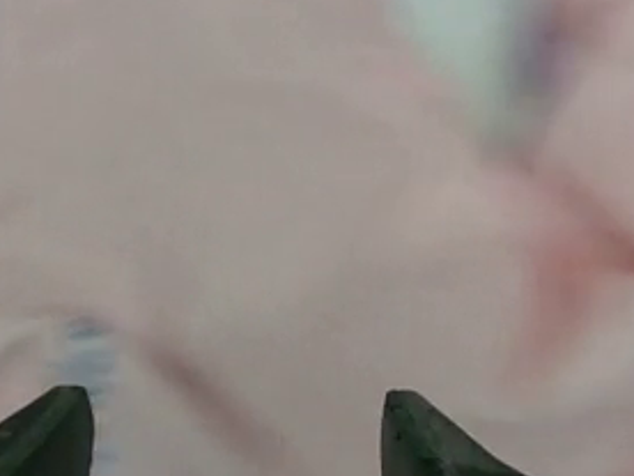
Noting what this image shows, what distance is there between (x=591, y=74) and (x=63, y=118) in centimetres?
23.6

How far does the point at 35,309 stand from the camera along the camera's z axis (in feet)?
1.409

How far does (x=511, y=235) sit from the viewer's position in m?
0.355

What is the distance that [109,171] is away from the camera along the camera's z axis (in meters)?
0.418

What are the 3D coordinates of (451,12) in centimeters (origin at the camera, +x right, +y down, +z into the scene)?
(5.1, -8.9, 36.6)

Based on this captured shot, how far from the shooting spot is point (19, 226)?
1.424ft

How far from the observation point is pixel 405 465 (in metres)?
0.127

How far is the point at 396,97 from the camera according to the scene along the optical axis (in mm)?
373

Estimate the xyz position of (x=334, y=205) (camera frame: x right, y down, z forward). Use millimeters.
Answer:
(5, -14, 381)

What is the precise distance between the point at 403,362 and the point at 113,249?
5.70 inches

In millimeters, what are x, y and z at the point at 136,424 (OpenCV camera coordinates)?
(-82, 81, 394)

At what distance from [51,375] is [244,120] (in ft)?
0.493

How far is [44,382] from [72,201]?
0.285ft

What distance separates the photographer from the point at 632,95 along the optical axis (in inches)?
13.32

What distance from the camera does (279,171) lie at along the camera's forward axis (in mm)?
390

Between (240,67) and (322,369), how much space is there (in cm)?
13.4

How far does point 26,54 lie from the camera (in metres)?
0.433

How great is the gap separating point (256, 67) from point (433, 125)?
0.269 ft
